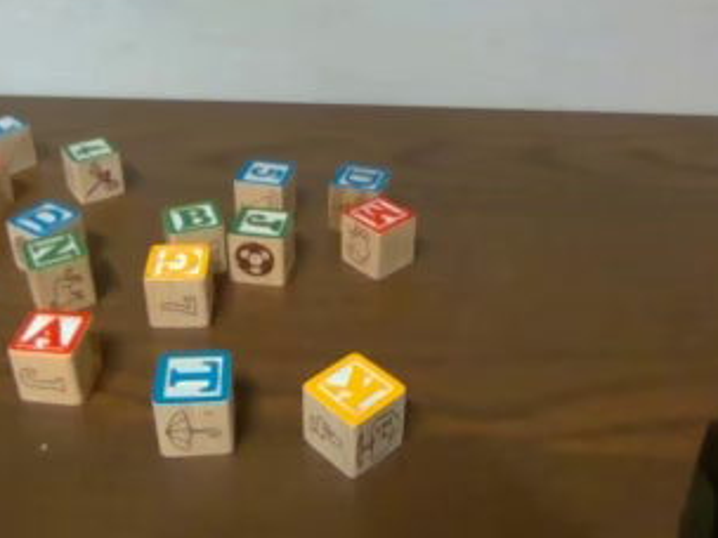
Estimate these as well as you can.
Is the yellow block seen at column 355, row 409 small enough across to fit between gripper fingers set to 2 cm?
No.
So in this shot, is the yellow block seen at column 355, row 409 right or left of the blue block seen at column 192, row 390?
Right.
